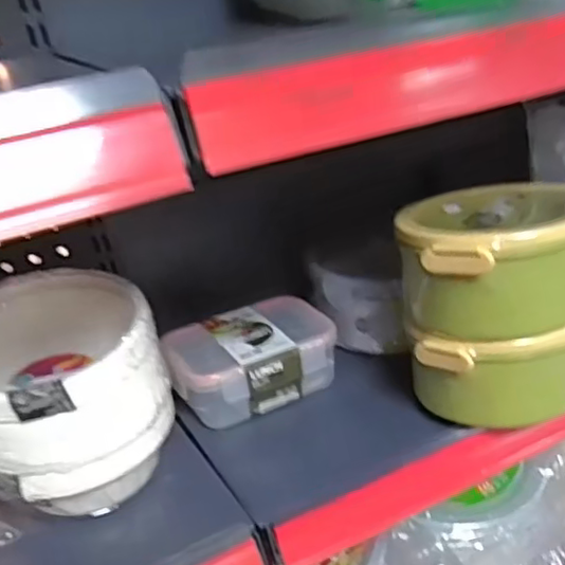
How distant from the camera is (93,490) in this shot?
0.463 m

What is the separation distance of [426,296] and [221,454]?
239mm

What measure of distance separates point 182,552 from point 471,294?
28.7 cm

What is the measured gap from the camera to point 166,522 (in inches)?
19.43

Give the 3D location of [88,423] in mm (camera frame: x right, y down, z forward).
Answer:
(-128, 97, 432)

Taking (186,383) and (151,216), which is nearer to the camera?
(186,383)

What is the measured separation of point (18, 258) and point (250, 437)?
0.263 m

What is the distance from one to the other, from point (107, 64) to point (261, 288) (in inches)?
11.09

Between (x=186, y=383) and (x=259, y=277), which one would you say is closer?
(x=186, y=383)

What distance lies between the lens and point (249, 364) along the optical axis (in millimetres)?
563

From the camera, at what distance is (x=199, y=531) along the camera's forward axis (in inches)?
18.77

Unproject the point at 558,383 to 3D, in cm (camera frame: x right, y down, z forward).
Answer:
(22.7, 8.6, 52.2)

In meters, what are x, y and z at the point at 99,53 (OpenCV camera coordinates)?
(-0.149, -0.180, 0.603)

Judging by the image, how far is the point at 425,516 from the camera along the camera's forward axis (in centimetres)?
64.1

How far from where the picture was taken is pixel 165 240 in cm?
75.9

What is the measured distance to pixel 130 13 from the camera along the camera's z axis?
2.003 feet

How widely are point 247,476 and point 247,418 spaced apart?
53 millimetres

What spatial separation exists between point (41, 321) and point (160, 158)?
0.237 meters

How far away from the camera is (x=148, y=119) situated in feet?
1.114

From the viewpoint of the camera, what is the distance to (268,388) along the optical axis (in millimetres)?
574
